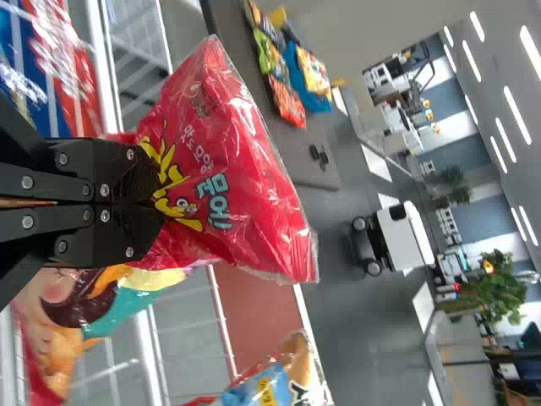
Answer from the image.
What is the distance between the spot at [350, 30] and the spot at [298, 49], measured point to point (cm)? approx 47.7 centimetres
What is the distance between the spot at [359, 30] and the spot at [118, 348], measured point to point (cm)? approx 178.8 centimetres
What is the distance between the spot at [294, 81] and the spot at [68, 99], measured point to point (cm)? approx 111.0 centimetres
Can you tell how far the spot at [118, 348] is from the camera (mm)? Approximately 287 millimetres.
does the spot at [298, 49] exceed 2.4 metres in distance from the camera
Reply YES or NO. NO
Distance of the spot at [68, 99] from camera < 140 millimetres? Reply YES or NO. NO
